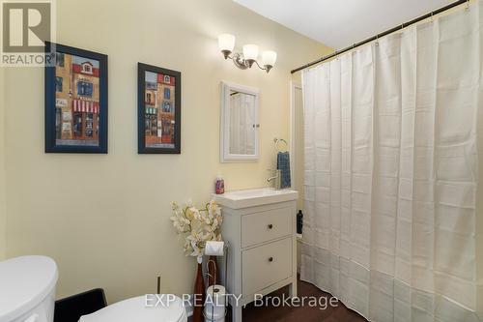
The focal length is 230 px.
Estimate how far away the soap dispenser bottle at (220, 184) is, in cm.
180.9
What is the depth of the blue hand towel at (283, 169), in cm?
215.8
